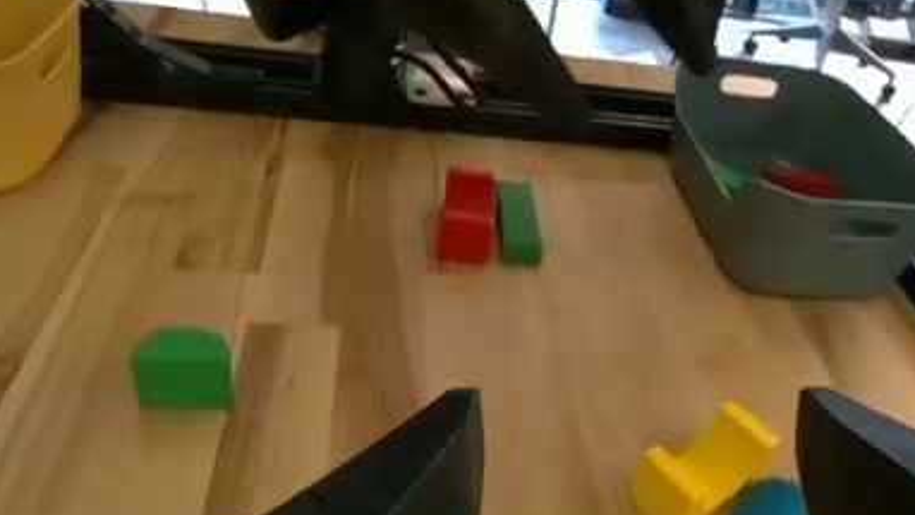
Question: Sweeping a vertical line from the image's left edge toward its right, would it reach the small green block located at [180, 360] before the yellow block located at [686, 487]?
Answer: Yes.

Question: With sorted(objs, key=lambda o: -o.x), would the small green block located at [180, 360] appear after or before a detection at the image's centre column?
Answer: After.

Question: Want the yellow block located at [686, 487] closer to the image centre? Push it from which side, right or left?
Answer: Right.

